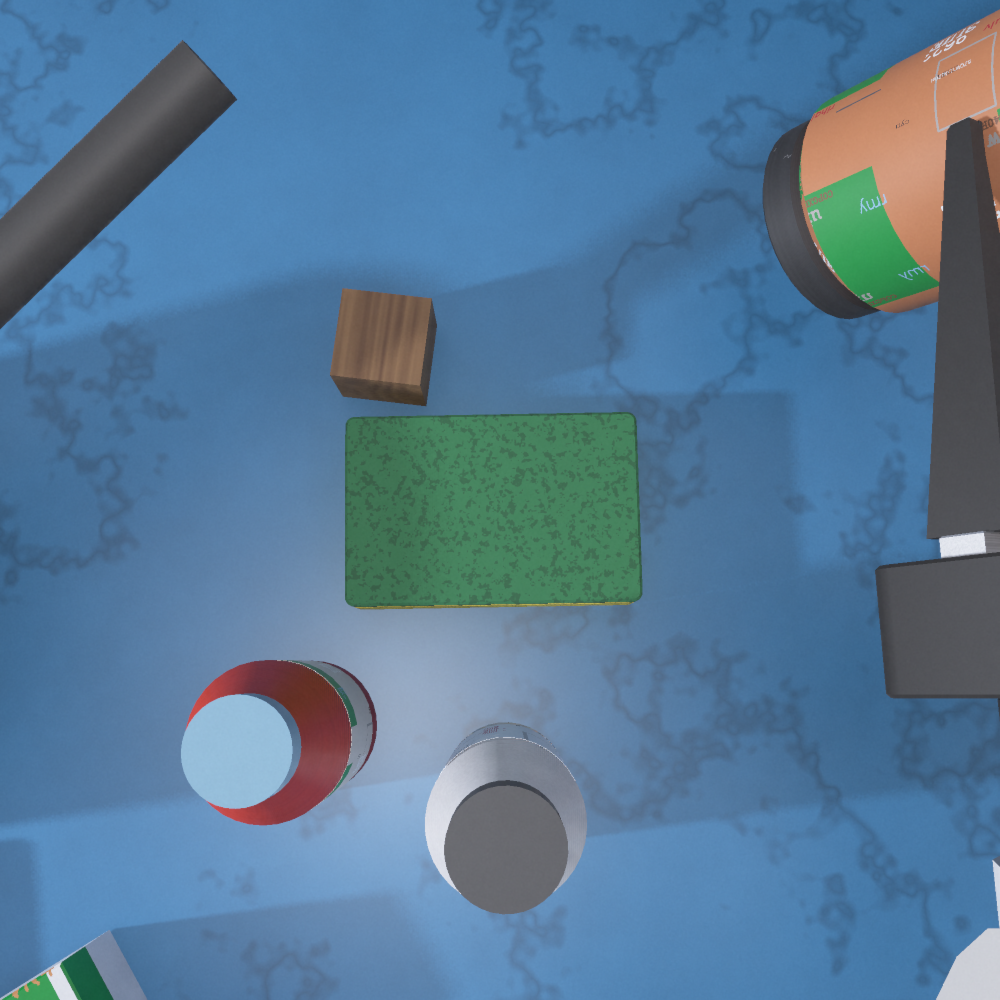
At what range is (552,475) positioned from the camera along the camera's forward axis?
1.321 ft

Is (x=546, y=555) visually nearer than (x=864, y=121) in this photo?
No

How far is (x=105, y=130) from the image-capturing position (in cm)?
32.3

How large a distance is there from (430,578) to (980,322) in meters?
0.201

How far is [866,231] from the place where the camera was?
1.095 feet

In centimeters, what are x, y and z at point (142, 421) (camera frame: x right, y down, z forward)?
(-13.9, -3.0, 43.3)

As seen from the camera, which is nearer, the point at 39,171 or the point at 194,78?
the point at 194,78

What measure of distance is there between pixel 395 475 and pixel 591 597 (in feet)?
0.272

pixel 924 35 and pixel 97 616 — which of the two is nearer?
pixel 97 616

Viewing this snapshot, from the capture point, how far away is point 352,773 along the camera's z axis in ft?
1.241

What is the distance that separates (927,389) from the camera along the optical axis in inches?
17.05

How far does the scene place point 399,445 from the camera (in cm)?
40.4

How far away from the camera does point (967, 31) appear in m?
0.314

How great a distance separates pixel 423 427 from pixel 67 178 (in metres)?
0.144

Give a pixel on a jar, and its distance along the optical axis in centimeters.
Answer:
[881, 177], 32.4 centimeters

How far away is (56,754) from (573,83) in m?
0.330

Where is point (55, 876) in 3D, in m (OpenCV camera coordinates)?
(-0.163, 0.138, 0.408)

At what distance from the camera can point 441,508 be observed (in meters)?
0.401
